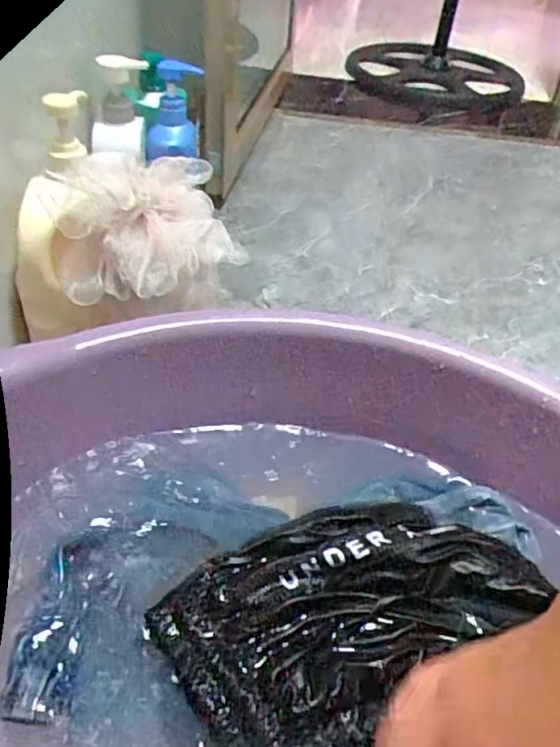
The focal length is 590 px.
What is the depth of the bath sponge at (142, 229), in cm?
56.3
